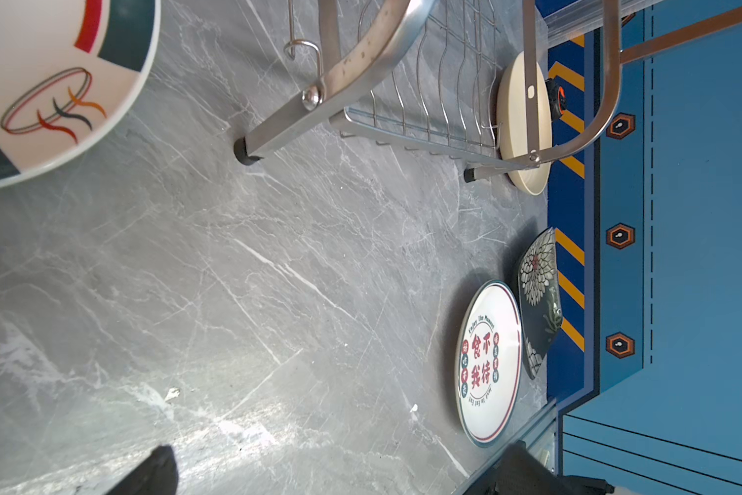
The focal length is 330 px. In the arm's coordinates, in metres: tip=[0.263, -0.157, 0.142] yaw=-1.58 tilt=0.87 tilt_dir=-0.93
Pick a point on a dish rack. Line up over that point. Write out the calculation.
Dish rack: at (436, 117)
Spot straight below the gripper: (178, 374)
Offset right in the image ≈ 0.272 m
Offset up in the image ≈ 0.222 m
Image right, in the arm's axes = (cos(yaw), sin(yaw)) = (cos(-1.58), sin(-1.58)) = (-0.009, -1.000)
Image up, in the arm's axes = (-sin(yaw), cos(yaw)) = (1.000, -0.009)
Move = offset right · image right + offset up · image up = 0.272 · (-0.009, -1.000) + 0.222 · (1.000, -0.009) = (0.220, -0.274) m
New position = tip + move = (0.263, -0.157) + (0.220, -0.274) = (0.483, -0.431) m
Distance to move = √(0.220² + (-0.274)²) = 0.351 m
Already lined up (within 0.02 m)? 0.351 ≥ 0.02, so no
